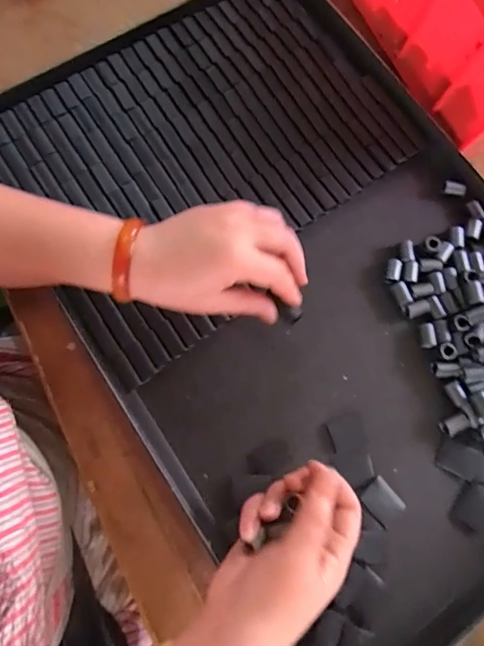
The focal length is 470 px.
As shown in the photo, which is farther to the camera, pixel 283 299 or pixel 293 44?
pixel 293 44

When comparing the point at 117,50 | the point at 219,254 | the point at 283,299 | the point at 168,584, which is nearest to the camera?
the point at 219,254

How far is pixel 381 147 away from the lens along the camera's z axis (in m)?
0.455

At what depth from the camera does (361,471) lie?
1.362 ft

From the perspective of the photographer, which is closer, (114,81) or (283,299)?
(283,299)

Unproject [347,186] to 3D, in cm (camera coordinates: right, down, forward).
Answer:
(9.9, -13.3, 44.6)

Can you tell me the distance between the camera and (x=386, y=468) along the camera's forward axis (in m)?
0.419

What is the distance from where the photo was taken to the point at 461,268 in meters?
0.447

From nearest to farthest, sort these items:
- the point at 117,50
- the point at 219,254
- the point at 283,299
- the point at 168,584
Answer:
the point at 219,254, the point at 283,299, the point at 168,584, the point at 117,50

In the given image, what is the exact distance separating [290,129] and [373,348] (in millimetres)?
222

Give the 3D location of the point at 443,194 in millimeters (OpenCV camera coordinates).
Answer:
(194, -127, 458)

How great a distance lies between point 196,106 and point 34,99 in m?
0.157

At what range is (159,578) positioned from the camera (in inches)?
15.83

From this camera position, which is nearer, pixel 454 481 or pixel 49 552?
pixel 49 552

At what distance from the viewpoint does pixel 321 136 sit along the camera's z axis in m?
0.445

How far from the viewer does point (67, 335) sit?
0.422 metres

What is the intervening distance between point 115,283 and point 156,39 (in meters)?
0.283

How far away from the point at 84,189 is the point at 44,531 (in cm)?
28.5

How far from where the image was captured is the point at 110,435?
0.412 m

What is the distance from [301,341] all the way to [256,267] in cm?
12.3

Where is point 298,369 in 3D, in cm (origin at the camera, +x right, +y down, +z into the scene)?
(4.8, 3.8, 42.9)

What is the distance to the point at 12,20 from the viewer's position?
1.475 feet

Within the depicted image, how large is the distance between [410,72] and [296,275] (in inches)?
11.33
